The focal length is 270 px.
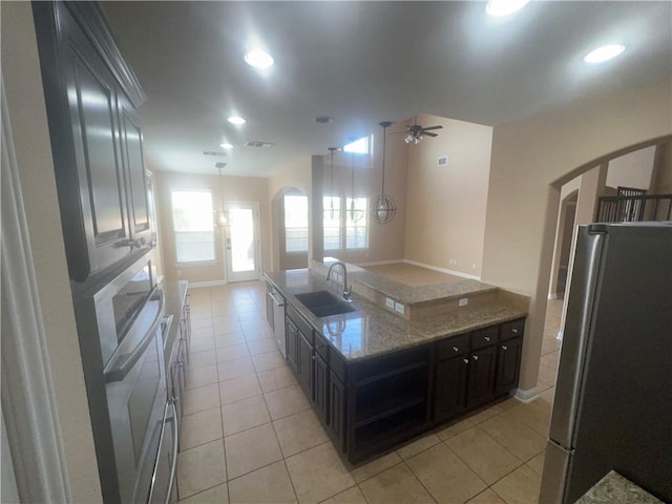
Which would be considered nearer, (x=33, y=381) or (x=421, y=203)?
(x=33, y=381)

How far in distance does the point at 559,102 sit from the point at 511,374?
2357 millimetres

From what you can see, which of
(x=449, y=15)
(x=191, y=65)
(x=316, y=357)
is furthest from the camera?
(x=316, y=357)

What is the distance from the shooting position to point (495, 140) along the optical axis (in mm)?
2758

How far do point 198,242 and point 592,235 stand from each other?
682cm

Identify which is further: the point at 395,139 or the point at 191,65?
the point at 395,139

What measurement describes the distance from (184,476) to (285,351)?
1.40 metres

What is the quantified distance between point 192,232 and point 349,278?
465 cm

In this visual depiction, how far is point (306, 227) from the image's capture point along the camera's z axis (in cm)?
763

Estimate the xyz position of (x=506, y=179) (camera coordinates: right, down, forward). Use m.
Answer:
(1.66, -0.71, 2.67)

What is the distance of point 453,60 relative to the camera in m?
1.54

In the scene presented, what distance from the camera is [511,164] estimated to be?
2.60 meters

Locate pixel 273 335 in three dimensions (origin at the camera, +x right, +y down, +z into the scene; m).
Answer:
(-0.88, 1.18, 3.87)

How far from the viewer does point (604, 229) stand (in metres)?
0.96

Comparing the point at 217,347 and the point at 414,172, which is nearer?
the point at 217,347

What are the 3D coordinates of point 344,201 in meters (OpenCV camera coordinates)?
(0.27, -1.53, 8.23)

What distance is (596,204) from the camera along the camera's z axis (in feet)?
12.3

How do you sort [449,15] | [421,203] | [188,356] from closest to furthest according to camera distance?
[449,15] < [188,356] < [421,203]

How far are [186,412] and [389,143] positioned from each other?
27.5 ft

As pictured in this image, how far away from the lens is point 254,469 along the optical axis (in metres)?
1.95

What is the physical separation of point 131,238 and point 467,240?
732 centimetres

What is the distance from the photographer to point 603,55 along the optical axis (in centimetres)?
149

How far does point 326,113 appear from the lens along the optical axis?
2.42 metres
